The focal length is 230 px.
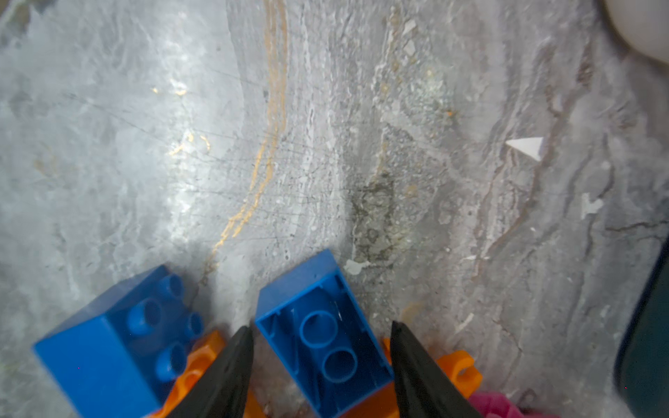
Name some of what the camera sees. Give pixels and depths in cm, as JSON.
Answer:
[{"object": "upturned blue brick", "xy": [326, 347], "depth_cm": 8.6}]

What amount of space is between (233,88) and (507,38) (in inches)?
4.45

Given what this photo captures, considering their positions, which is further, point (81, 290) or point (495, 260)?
point (495, 260)

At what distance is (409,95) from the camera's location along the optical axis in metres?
0.10

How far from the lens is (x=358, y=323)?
0.292ft

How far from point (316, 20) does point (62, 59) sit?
8.6 centimetres

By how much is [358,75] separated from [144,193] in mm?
91

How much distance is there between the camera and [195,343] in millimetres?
90

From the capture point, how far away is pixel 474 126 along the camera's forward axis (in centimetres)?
10.1

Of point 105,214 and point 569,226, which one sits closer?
point 105,214

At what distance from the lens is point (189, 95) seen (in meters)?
0.08

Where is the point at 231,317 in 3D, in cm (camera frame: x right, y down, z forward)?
(-3.6, 4.4, 9.8)

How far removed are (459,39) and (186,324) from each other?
0.15 metres

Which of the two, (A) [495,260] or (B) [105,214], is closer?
(B) [105,214]

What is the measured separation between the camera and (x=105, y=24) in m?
0.08

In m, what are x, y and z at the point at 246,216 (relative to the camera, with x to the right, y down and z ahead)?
(-0.028, 0.004, 0.093)

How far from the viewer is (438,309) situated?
0.11m

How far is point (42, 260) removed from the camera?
0.279 feet
